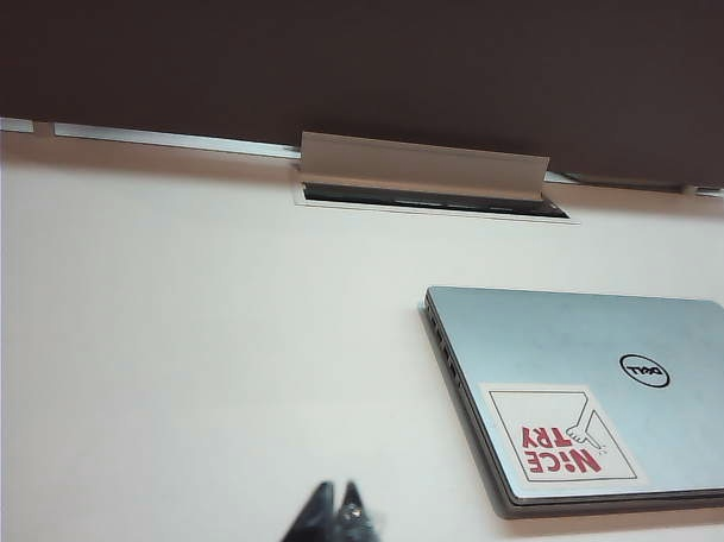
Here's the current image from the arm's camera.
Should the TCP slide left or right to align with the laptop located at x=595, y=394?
My answer: right.
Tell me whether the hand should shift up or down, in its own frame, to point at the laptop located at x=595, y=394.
You'd move down.
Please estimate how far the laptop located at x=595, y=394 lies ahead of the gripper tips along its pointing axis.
Roughly 25.6 cm.
